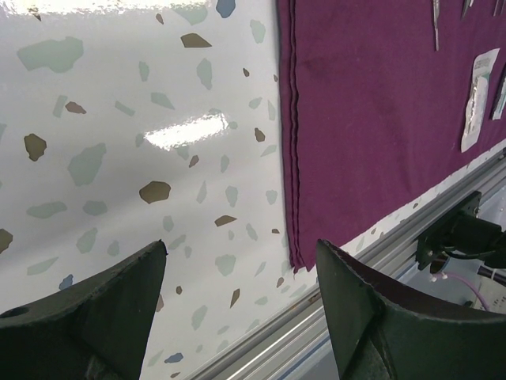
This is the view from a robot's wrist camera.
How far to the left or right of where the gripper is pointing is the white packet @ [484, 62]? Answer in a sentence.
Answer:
I need to move sideways to line up with the white packet @ [484, 62], and the move is 0.308 metres to the right.
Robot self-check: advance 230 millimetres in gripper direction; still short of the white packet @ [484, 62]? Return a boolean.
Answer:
True
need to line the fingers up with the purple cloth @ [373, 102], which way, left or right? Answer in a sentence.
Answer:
Aligning the TCP with the purple cloth @ [373, 102] requires a shift to the right.
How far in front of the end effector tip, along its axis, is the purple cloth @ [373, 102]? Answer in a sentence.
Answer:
The axial distance from the jaws to the purple cloth @ [373, 102] is 0.167 metres.
